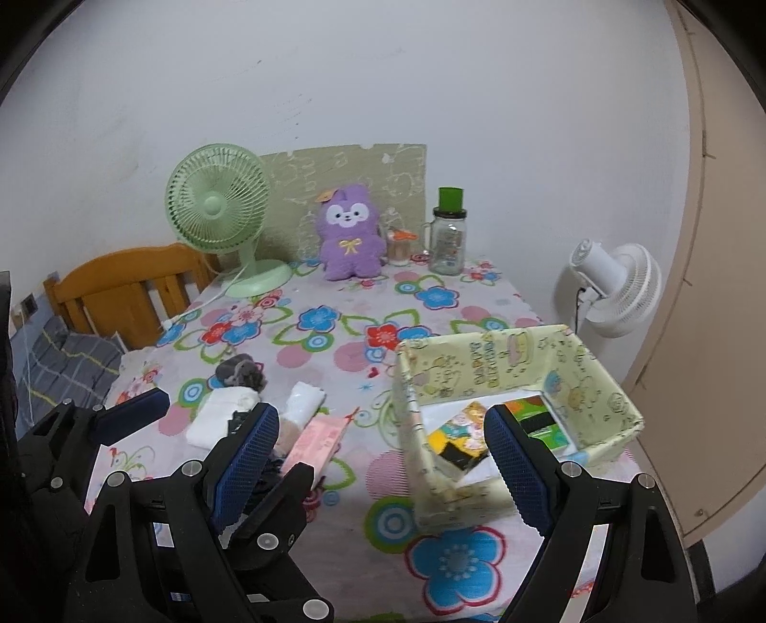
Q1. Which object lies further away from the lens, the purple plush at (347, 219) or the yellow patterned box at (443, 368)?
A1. The purple plush

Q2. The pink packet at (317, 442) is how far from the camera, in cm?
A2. About 28.0 centimetres

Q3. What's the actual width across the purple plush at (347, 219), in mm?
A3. About 125 millimetres

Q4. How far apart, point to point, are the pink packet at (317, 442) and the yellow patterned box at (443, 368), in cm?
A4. About 14.7 centimetres

